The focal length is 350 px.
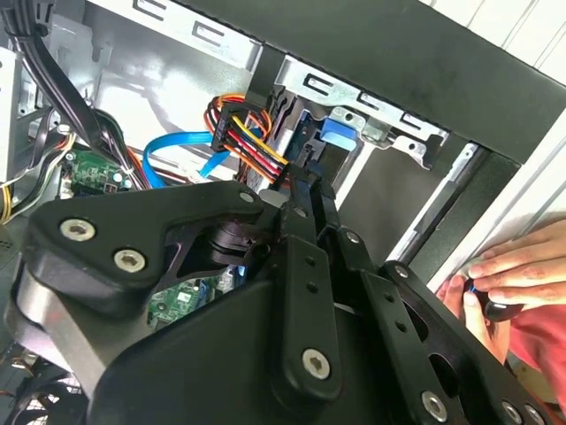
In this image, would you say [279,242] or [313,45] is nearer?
[279,242]

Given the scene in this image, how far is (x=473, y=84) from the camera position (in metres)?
0.144

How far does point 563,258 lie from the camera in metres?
0.351

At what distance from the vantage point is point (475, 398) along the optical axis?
8.1 centimetres

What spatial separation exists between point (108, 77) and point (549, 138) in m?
0.421

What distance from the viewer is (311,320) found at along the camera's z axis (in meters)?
0.072

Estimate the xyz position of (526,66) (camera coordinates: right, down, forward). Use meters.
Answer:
(0.101, -0.059, 0.142)

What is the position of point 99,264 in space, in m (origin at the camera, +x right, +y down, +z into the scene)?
(-0.034, 0.010, 0.065)

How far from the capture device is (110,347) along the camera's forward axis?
63 mm

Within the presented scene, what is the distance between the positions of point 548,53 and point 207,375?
0.393 m

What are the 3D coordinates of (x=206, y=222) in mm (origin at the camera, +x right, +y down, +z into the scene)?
(-20, 3, 95)

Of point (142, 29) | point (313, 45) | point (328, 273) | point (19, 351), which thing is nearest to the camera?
point (328, 273)

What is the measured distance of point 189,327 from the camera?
67mm

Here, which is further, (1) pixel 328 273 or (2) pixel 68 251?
(1) pixel 328 273

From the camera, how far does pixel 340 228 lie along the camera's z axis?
132 millimetres

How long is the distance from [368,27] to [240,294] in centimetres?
11.1

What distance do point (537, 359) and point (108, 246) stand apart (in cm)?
73.4

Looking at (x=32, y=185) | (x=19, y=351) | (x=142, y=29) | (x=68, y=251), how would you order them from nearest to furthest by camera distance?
(x=68, y=251) < (x=142, y=29) < (x=32, y=185) < (x=19, y=351)

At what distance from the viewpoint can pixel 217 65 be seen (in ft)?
0.970

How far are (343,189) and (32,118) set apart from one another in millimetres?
205

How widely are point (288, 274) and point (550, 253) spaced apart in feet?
1.284

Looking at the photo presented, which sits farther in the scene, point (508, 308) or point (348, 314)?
point (508, 308)

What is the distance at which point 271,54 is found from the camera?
0.138 meters
